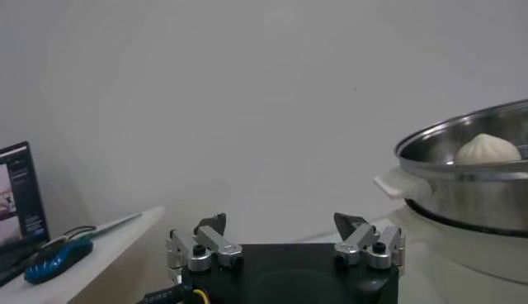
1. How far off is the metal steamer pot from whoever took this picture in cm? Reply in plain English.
About 25.3 centimeters.
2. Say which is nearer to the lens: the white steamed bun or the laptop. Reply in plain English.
That's the white steamed bun.
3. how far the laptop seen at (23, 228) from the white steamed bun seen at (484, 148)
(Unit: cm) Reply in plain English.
That's roughly 89.9 centimeters.
